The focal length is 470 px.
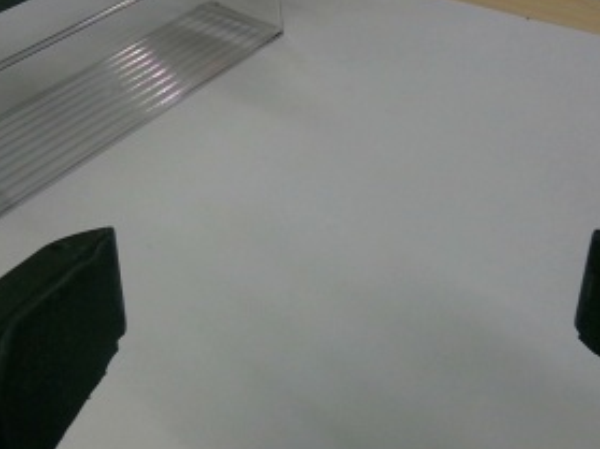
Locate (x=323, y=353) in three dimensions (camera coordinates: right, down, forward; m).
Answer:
(0.010, 0.052, 0.191)

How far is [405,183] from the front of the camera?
24.3 cm

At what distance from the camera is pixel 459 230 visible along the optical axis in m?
0.221

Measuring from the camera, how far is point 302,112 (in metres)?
0.289

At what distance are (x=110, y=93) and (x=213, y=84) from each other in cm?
7.3

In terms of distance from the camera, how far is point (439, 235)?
0.723ft

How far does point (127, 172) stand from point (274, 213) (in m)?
0.095

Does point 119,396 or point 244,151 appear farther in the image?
point 244,151

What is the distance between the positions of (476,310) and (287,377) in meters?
0.083

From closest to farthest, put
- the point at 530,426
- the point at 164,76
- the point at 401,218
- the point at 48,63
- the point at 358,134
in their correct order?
the point at 530,426
the point at 401,218
the point at 358,134
the point at 164,76
the point at 48,63

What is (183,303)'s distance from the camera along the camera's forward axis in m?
0.212

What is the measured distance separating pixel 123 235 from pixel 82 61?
0.188 m

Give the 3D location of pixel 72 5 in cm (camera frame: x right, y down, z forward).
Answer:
(-20.6, -19.9, 41.9)

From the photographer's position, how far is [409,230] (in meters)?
0.224

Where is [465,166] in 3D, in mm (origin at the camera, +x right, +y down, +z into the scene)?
(88, -31, 247)

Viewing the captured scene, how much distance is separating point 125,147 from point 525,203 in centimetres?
22.8

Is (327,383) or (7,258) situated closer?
(327,383)

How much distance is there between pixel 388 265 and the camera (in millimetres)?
214

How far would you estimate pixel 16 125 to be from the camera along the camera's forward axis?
0.312m

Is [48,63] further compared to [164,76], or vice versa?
[48,63]

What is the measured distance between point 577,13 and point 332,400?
0.367 metres

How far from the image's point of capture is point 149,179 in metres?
0.267

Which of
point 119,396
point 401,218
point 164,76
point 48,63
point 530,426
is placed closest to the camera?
point 530,426
